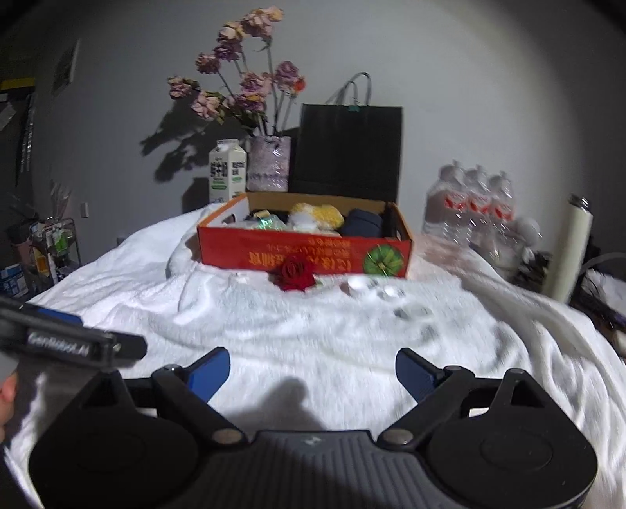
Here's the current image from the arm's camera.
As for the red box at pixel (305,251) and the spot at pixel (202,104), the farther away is the spot at pixel (202,104).
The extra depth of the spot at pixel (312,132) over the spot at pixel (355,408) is 42.2 cm.
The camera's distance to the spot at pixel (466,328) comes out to 30.4 cm.
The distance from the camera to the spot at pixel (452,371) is 8.8 cm.
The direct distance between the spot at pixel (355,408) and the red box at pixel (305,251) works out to 25.5 cm.
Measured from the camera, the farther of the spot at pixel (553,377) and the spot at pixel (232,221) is the spot at pixel (232,221).
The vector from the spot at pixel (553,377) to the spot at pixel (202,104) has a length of 79.3 cm.
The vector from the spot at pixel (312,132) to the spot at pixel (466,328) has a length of 55.2 cm.
